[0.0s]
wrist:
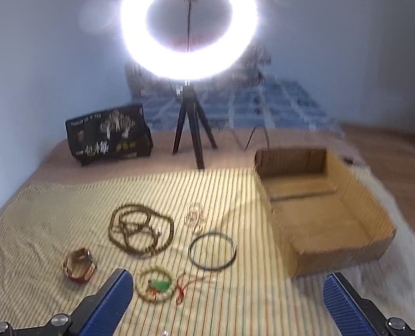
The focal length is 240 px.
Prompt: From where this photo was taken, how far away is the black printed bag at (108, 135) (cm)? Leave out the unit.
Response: 58.4

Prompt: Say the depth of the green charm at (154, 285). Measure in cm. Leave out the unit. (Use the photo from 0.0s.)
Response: 28.9

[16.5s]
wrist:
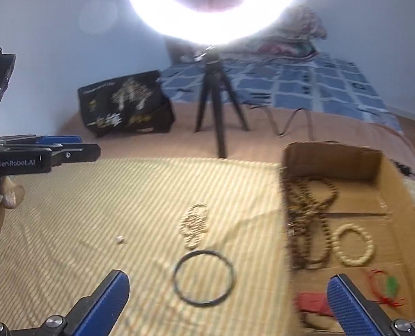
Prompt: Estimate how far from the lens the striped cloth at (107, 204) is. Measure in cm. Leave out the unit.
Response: 36.1

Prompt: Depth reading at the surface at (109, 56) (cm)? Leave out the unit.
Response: 81.0

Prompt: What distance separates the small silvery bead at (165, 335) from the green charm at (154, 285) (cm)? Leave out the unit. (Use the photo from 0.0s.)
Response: 7.6

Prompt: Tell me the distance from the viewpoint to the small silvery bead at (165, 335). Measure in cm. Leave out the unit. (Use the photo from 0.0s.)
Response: 22.7

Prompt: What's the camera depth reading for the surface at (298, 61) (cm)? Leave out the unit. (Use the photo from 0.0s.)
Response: 154.2

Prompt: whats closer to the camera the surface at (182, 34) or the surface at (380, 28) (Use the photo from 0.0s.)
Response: surface at (182, 34)

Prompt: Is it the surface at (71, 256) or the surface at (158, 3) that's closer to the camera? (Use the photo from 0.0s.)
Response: surface at (71, 256)

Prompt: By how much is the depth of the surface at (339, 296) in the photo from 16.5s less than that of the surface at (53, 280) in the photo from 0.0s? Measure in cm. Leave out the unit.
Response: 21.5

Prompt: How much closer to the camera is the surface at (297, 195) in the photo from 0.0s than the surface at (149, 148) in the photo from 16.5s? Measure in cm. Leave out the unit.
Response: 6.9

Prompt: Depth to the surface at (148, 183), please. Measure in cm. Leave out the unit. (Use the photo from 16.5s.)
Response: 38.7

